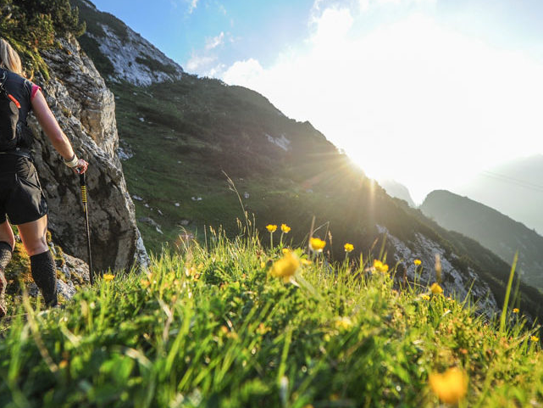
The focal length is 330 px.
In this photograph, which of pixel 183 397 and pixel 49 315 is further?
pixel 49 315

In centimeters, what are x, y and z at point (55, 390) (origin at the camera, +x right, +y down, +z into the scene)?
(-88, 76, 139)

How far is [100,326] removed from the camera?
5.91 ft

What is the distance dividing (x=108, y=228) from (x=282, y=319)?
819 cm

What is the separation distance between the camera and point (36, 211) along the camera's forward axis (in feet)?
12.1

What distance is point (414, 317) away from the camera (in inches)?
99.9

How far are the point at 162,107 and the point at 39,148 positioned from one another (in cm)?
3534

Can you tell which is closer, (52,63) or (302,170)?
(52,63)

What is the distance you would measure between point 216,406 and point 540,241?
9705 cm

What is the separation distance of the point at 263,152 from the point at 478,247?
84.6ft

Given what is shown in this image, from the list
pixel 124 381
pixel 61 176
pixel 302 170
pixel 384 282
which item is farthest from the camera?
pixel 302 170

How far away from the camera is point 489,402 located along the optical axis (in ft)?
5.35

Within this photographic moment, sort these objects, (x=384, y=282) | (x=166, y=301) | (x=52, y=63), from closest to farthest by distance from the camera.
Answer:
(x=166, y=301) → (x=384, y=282) → (x=52, y=63)

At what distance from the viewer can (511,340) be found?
272cm

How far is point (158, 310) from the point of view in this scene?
1.88 metres

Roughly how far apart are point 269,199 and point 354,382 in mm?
21354

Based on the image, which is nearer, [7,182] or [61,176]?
[7,182]

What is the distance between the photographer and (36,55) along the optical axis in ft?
31.6

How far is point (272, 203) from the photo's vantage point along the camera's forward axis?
73.9ft

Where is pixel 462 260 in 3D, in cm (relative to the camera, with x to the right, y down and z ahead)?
(1325, 392, 2282)

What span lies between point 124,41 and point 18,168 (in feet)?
219

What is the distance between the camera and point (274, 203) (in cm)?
2253

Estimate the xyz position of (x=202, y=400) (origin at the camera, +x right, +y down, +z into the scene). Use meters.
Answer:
(-0.27, 0.78, 1.34)
